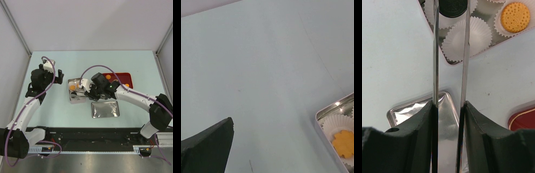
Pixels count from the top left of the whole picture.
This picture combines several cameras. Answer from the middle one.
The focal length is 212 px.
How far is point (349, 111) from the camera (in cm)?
35.3
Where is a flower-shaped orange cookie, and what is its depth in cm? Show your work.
Location: (345, 144)
Opposite edges: (339, 132), (351, 156)
Span in the image = sqrt((351 - 339)**2 + (156 - 132)**2) = 27 px
Actual span ~ 4.2 cm
Distance from the camera = focal length * actual span / span in the image = 212 * 4.2 / 27 = 33.0 cm
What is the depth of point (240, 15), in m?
0.479
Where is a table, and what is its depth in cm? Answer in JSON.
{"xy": [257, 48], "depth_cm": 44.0}
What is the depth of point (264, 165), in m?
0.346
